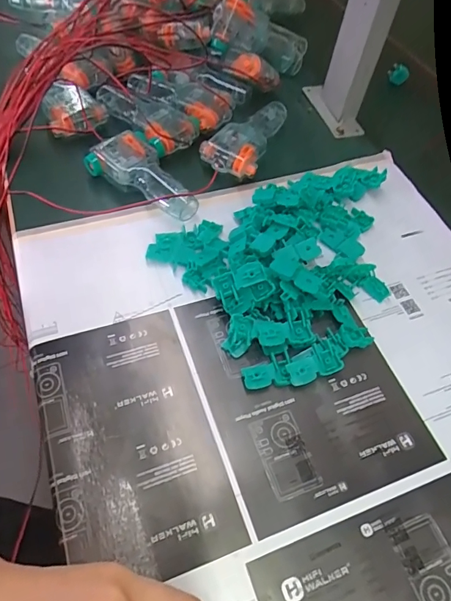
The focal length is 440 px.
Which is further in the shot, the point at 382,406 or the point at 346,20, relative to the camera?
the point at 346,20

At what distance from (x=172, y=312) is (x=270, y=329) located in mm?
83

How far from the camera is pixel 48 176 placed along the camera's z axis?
46.5 centimetres

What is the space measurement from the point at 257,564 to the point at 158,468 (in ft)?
0.278

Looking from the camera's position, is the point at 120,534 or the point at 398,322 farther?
the point at 398,322

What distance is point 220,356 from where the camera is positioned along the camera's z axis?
340mm

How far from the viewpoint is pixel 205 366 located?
1.095ft

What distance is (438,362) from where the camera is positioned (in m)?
0.350

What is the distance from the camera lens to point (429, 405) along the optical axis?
33.1 centimetres

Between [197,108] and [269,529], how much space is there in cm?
41.1

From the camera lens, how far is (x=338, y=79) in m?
0.492

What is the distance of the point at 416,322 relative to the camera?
37.1 centimetres

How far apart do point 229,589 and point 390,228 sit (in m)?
0.336

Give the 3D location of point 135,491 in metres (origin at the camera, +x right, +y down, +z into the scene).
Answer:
(-0.059, 0.125, 0.284)

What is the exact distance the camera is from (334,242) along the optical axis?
407 millimetres

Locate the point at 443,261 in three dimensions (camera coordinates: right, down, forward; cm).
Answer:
(20.5, -3.6, 40.9)

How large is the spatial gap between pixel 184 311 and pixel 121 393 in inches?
3.35

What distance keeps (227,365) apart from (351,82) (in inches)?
13.62

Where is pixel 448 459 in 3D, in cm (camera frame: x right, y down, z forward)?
(15.8, 11.3, 30.8)

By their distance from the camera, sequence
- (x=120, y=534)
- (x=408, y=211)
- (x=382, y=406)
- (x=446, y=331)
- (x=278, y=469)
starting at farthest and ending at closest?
(x=408, y=211), (x=446, y=331), (x=382, y=406), (x=278, y=469), (x=120, y=534)

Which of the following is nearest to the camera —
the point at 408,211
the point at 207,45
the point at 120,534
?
the point at 120,534

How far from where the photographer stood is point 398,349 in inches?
13.89

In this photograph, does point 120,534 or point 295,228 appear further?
point 295,228
